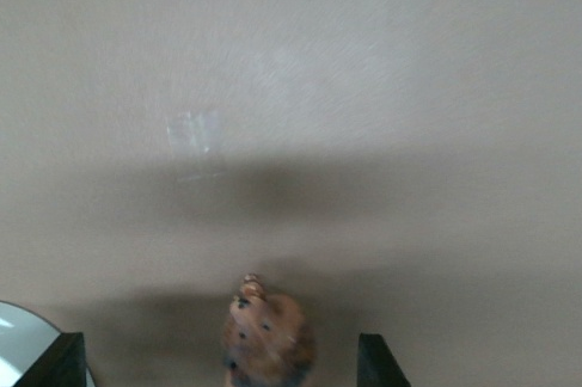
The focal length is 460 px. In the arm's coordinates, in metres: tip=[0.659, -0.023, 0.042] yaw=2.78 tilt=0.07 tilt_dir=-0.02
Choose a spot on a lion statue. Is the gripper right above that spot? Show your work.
Lion statue: at (267, 349)
Spot straight below the gripper: (225, 337)
Gap right in the picture ≈ 0.016 m
Gap up in the picture ≈ -0.002 m
Picture right, in the arm's axes = (cos(yaw), sin(yaw)) = (cos(2.78), sin(2.78)) = (-0.935, 0.354)
Picture up, in the arm's axes = (-sin(yaw), cos(yaw)) = (-0.354, -0.935)
Move = gap right × picture right + gap up × picture up = 0.016 × (-0.935, 0.354) + (-0.002) × (-0.354, -0.935) = (-0.014, 0.008) m
New position = tip + move = (0.659, -0.023) + (-0.014, 0.008) = (0.645, -0.015) m
Distance to move = √((-0.014)² + 0.008²) = 0.016 m
Lined up (within 0.02 m)? 0.016 < 0.02, so yes
